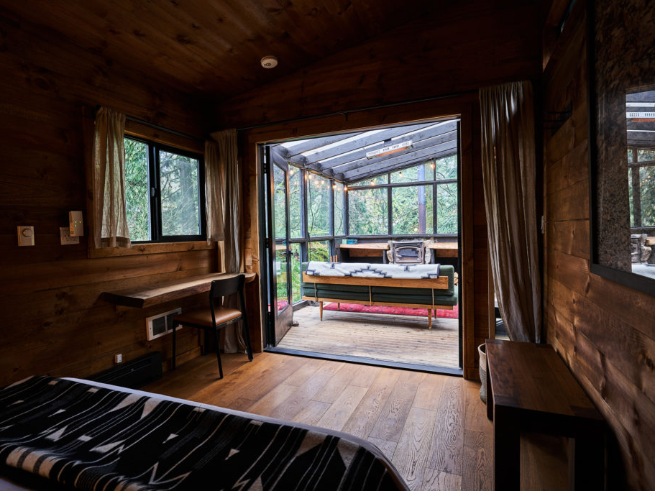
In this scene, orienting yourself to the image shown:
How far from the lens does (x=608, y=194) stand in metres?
1.17

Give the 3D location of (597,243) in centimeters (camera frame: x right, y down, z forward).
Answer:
(103, -1, 130)

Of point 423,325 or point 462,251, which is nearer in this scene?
point 462,251

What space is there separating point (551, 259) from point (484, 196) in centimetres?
62

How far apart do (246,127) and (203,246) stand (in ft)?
4.25

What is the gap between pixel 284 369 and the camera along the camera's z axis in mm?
3055

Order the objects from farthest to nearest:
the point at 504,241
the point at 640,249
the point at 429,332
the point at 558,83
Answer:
the point at 429,332 > the point at 504,241 > the point at 558,83 > the point at 640,249

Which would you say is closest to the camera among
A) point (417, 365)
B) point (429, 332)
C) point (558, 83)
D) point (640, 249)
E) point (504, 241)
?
point (640, 249)

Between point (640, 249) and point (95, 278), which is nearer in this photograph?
point (640, 249)

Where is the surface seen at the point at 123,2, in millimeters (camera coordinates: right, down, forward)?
(-1292, -1537, 2122)

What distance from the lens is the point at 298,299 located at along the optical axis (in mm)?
5292

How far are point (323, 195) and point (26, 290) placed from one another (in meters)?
5.81

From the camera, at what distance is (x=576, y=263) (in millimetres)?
1639

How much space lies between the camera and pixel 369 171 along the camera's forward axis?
27.3 feet

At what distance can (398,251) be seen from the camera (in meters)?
7.54

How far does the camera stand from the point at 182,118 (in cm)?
327

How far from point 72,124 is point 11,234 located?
33.9 inches

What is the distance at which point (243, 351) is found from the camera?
3.52 meters

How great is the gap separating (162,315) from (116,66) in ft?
6.78

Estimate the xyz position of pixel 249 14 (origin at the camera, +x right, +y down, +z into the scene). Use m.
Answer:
(-0.56, -1.67, 2.43)

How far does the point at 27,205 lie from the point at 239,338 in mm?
2098

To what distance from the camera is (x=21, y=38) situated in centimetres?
205

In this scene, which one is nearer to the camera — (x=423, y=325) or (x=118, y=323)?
(x=118, y=323)
